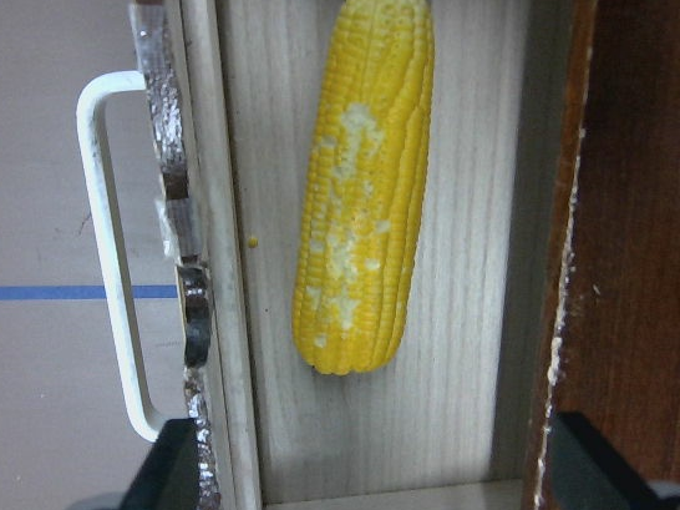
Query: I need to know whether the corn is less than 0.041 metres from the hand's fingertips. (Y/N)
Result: N
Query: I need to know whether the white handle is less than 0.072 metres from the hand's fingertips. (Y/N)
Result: N
